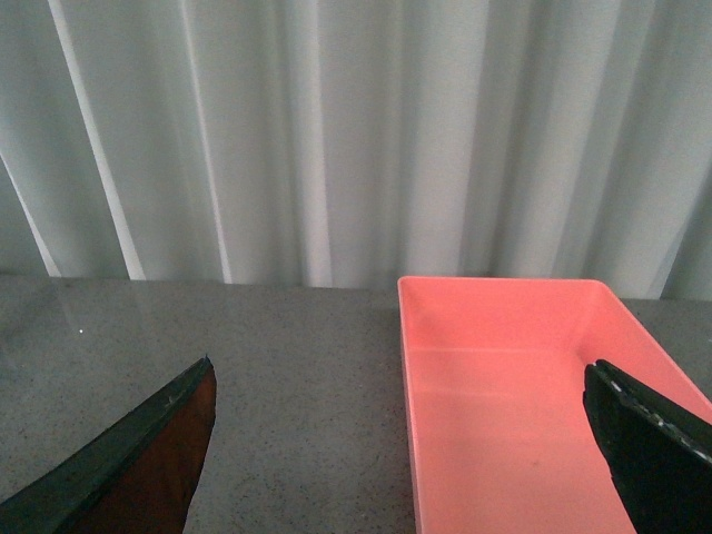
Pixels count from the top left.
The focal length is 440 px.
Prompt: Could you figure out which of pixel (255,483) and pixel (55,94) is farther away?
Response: pixel (55,94)

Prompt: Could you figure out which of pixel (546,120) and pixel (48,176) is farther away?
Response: pixel (48,176)

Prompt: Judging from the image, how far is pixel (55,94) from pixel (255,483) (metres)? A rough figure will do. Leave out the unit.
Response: 0.58

